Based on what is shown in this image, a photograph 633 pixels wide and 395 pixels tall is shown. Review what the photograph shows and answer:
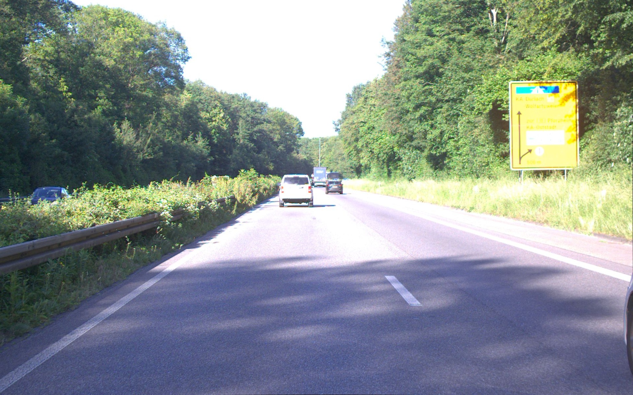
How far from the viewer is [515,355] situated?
32.5ft

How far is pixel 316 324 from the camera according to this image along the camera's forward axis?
12021 millimetres

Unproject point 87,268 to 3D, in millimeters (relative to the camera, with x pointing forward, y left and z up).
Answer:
(15586, 3132, -1033)

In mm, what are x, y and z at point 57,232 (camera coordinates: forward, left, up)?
(14474, 3285, -493)

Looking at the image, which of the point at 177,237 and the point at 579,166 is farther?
the point at 579,166

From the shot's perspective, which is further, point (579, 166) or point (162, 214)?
point (579, 166)

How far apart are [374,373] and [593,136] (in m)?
45.4

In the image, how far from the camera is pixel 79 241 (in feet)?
51.7

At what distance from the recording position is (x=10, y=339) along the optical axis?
413 inches

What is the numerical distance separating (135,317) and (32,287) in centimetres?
117

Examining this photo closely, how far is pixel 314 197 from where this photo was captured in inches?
2349

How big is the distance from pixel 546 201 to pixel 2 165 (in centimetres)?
4269

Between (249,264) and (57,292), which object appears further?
(249,264)

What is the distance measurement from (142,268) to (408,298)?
5.53 m

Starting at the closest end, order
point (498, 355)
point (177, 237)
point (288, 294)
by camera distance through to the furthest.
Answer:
point (498, 355), point (288, 294), point (177, 237)

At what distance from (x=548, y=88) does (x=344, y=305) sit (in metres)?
39.6

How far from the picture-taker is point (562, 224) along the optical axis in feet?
119

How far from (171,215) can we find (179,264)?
15.4 feet

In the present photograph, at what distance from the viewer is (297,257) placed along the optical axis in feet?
72.1

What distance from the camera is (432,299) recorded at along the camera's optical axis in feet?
47.6

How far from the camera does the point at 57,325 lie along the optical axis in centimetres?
1164

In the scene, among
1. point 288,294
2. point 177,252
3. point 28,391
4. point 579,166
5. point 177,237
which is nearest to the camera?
point 28,391

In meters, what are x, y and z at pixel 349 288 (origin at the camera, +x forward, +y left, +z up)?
(15.86, -0.49, -1.33)
